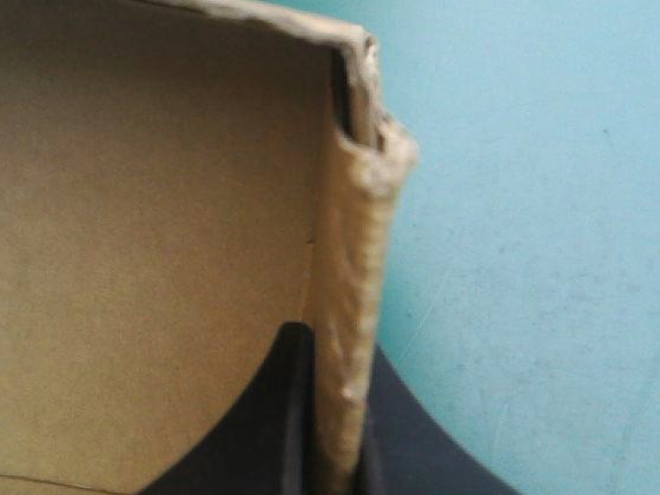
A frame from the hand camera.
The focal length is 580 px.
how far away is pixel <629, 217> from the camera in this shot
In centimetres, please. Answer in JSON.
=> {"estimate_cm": 22.7}
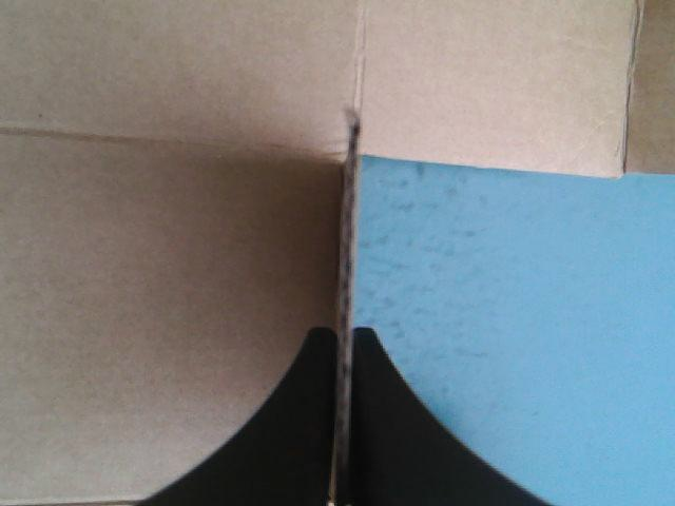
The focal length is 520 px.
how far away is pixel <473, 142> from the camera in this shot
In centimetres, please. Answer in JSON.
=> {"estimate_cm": 19.5}
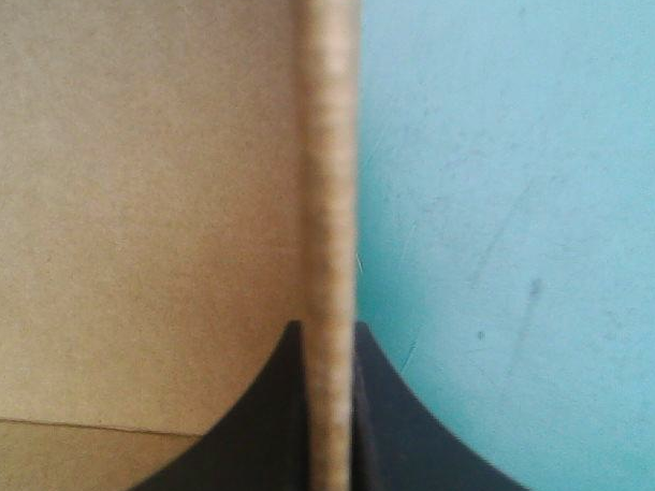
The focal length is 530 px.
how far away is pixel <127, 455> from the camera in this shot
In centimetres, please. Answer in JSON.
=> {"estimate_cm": 18.6}
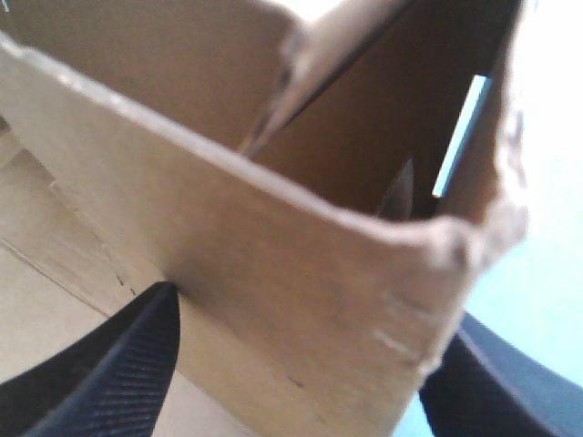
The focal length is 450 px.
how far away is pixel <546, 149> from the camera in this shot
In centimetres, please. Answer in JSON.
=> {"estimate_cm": 26.1}
